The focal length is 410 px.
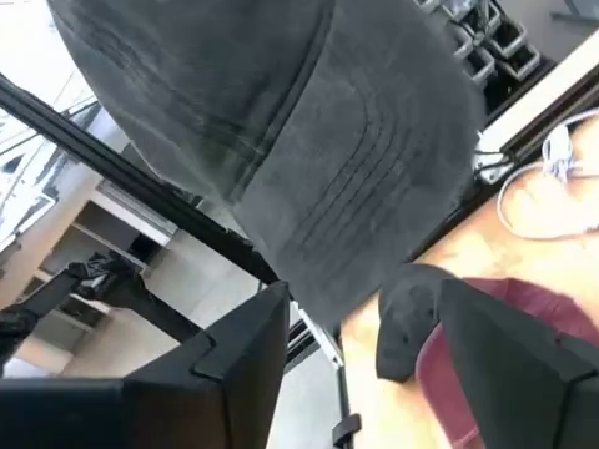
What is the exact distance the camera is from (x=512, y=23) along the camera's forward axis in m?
2.000

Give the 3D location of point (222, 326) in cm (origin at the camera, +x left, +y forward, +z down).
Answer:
(1.4, 7.5, 1.9)

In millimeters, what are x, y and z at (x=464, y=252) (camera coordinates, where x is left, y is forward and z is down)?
(-276, 653, 47)

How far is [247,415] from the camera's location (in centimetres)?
6.9

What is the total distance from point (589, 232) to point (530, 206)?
11.4 cm

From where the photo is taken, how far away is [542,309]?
46.0cm

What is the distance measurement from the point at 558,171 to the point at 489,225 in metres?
0.130

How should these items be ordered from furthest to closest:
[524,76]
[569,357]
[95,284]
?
[524,76]
[95,284]
[569,357]

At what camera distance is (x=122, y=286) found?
2.670 feet

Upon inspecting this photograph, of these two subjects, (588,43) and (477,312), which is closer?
(477,312)

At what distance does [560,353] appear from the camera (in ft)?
0.203

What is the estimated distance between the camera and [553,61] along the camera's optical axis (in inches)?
80.43

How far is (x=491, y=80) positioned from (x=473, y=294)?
243.4 centimetres

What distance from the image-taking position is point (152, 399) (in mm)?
40

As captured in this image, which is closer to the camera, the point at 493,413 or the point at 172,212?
the point at 493,413

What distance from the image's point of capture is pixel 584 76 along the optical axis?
2.092 ft

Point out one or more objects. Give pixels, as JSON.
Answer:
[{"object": "hat", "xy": [300, 150]}]

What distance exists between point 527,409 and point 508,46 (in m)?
2.437
